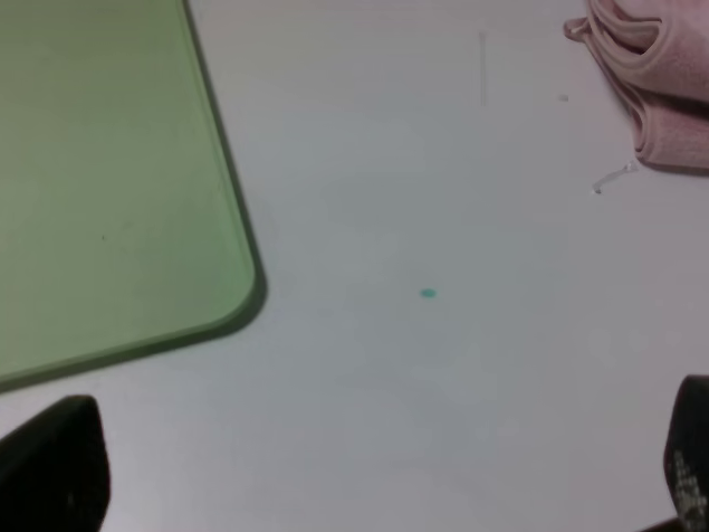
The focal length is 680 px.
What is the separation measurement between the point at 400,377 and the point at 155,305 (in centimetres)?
15.3

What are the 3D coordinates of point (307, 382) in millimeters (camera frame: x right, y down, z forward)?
(-27, 67, 389)

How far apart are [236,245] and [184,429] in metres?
0.12

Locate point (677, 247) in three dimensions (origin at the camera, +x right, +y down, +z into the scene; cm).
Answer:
(20.9, -1.2, 44.4)

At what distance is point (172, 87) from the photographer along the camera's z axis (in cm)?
51.2

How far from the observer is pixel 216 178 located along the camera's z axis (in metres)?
0.47

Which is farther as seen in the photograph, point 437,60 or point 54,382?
point 437,60

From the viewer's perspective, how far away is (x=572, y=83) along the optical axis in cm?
52.6

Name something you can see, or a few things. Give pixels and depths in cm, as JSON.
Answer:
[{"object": "tray", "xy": [97, 167], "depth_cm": 47.0}]

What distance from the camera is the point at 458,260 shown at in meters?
0.44

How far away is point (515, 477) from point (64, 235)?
31.1cm

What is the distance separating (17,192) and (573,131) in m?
0.39

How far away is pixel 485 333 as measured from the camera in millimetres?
408

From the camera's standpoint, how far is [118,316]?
0.41 meters

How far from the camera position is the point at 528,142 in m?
0.49

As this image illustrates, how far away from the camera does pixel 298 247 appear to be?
44.0 centimetres

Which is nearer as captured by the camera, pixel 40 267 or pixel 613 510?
pixel 613 510
